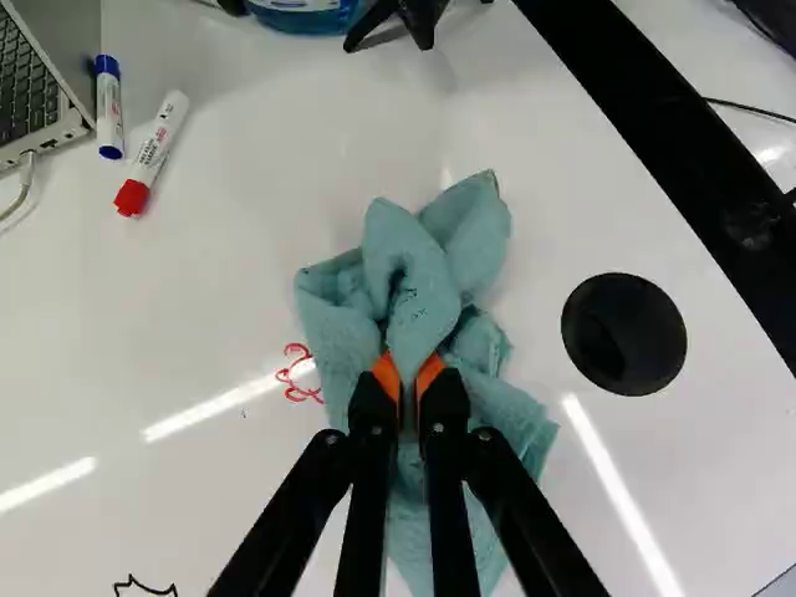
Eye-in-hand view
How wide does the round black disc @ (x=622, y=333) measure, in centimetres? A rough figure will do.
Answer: Approximately 9 cm
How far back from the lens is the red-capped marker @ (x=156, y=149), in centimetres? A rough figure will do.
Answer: Approximately 25 cm
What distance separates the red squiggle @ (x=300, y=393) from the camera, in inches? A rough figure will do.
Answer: Approximately 8 in
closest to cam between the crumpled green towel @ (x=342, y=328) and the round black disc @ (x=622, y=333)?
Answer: The crumpled green towel
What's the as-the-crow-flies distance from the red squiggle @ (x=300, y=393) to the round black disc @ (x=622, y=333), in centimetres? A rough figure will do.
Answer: Approximately 24 cm
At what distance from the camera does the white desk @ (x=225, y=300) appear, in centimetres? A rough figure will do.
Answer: Approximately 23 cm
